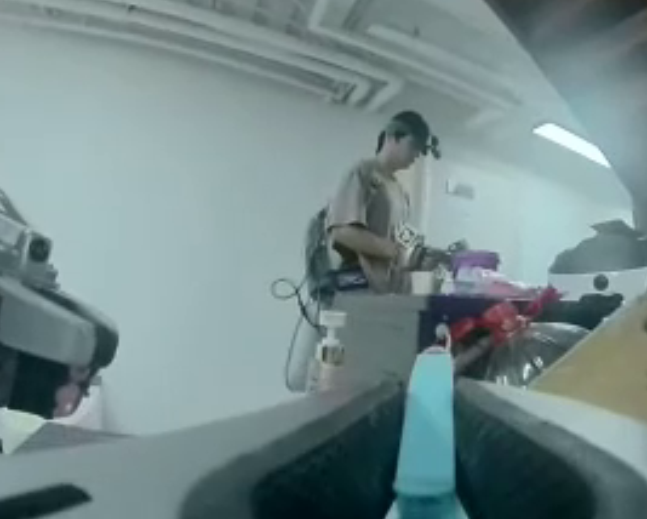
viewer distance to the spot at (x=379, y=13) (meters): 1.81
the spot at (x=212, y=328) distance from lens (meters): 2.29
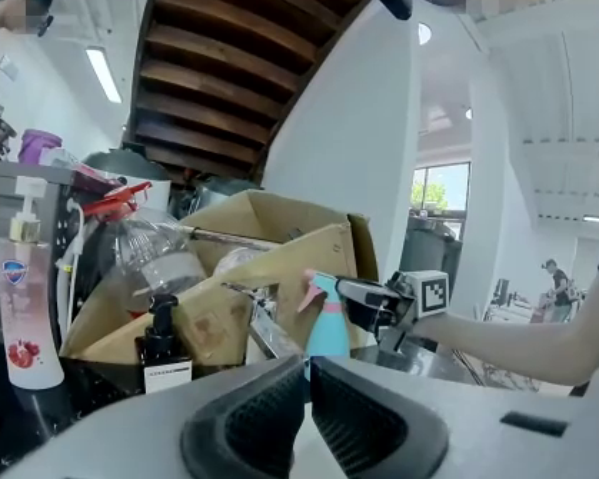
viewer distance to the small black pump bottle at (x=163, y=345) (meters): 0.23
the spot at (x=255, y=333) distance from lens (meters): 0.30
